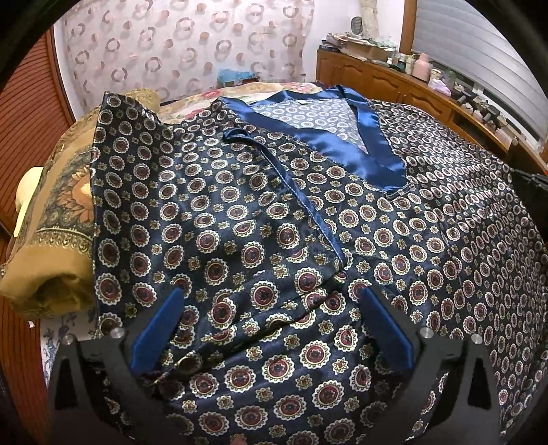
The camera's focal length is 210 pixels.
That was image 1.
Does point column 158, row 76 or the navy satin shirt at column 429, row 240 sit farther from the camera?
point column 158, row 76
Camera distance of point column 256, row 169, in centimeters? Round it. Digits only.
16
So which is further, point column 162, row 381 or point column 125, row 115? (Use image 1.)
point column 125, row 115
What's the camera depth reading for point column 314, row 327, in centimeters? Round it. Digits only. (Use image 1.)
10
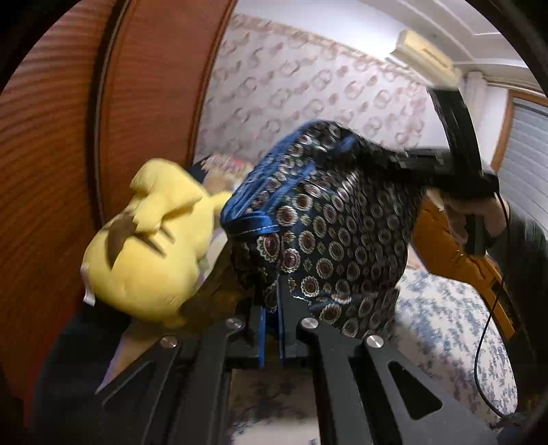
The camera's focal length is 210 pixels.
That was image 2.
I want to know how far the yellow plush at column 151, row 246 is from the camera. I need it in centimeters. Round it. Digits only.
34
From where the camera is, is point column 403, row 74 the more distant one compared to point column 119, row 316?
yes
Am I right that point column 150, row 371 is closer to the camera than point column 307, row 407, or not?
yes
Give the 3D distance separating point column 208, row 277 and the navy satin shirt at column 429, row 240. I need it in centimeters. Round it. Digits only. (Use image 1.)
16
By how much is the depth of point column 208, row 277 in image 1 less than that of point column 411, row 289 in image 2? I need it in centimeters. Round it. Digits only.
22
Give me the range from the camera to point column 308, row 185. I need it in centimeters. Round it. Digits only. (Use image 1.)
16
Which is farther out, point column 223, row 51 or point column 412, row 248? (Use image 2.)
point column 223, row 51
